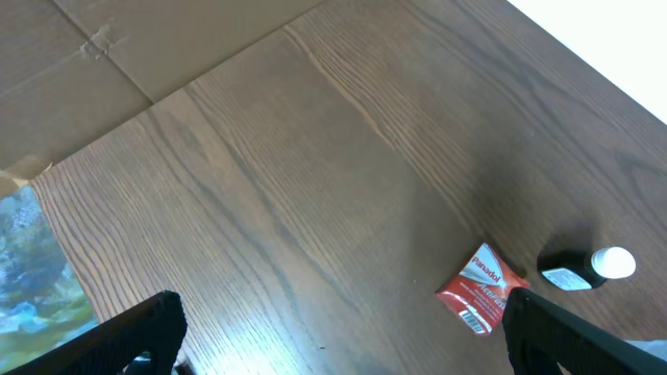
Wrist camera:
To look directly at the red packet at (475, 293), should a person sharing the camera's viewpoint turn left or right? right
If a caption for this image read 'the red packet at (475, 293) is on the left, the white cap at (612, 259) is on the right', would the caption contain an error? no
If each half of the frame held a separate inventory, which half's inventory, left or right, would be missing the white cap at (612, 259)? left
